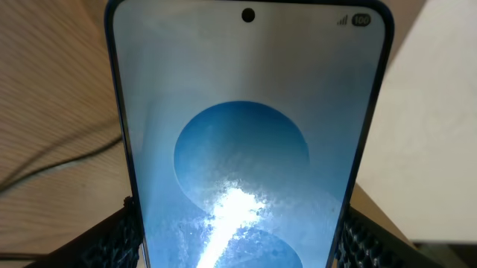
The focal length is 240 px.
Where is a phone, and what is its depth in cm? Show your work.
Location: (247, 77)
Edge pixels: (123, 134), (367, 134)
Size in the image = 367 - 123 = 244 px
Physical size ~ 7.6 cm
Distance from the camera = focal length * physical size / size in the image = 240 * 7.6 / 244 = 7.5 cm
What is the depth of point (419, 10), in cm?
33.4
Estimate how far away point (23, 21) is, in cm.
11.2
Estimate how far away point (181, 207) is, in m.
0.086
